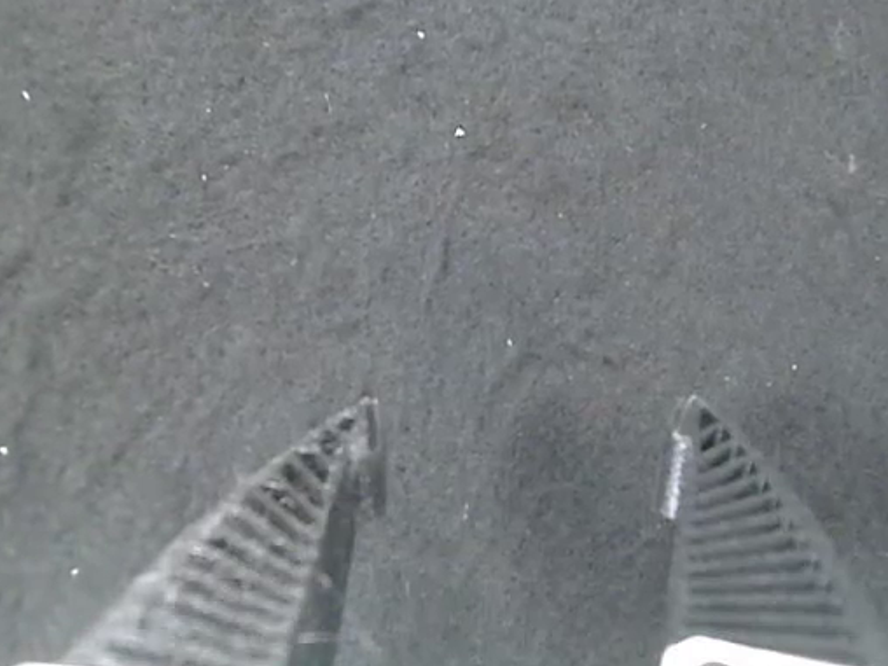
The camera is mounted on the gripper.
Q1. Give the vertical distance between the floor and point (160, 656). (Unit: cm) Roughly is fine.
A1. approximately 8 cm

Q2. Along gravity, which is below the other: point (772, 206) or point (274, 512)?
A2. point (772, 206)

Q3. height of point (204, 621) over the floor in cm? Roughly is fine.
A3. approximately 8 cm

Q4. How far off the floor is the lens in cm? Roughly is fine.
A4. approximately 17 cm

